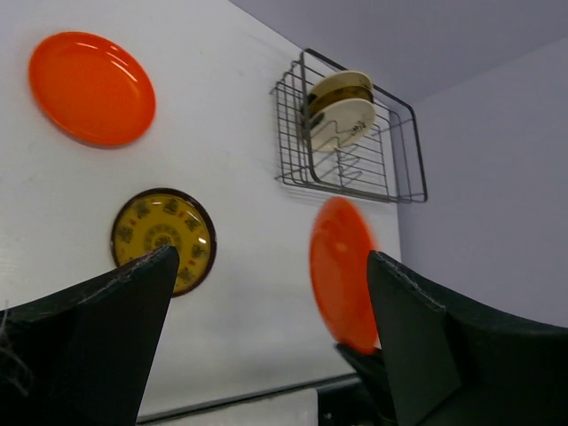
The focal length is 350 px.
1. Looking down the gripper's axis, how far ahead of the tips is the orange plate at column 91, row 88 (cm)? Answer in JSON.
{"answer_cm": 33.2}
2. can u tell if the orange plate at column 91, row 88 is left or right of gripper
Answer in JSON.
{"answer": "left"}
